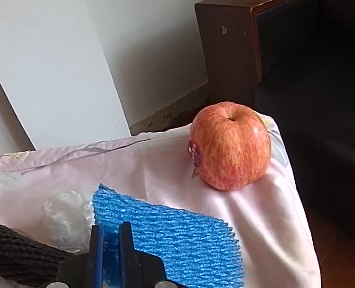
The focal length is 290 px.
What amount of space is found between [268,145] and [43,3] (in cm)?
58.4

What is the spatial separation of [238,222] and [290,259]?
61 millimetres

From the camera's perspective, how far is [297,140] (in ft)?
2.092

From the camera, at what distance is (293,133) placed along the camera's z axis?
25.03 inches

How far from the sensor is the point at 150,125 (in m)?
1.201

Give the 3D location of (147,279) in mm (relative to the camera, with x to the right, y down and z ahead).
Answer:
(-8, 43, 85)

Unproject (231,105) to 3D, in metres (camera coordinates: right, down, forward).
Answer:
(0.052, -0.037, 0.277)

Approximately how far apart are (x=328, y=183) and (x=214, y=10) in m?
0.484

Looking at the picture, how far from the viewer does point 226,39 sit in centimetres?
69.1

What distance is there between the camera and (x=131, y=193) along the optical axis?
29.8cm

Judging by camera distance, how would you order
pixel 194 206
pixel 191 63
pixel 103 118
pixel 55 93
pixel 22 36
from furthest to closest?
pixel 191 63
pixel 103 118
pixel 55 93
pixel 22 36
pixel 194 206

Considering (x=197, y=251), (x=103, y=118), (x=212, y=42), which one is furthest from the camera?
(x=103, y=118)

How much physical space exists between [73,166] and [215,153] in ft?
0.609

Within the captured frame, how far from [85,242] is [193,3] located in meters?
1.140

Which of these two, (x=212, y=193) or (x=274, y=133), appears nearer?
(x=212, y=193)

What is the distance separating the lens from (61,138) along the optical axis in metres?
0.727

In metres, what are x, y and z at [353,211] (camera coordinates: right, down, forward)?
(0.430, 0.148, 0.592)

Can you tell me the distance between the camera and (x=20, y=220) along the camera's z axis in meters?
0.289

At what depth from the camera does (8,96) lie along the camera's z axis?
590 millimetres

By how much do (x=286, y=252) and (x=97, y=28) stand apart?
91.5 centimetres

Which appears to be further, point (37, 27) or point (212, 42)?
point (212, 42)

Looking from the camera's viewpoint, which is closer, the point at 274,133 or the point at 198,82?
the point at 274,133

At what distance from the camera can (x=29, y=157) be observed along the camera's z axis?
0.362 metres
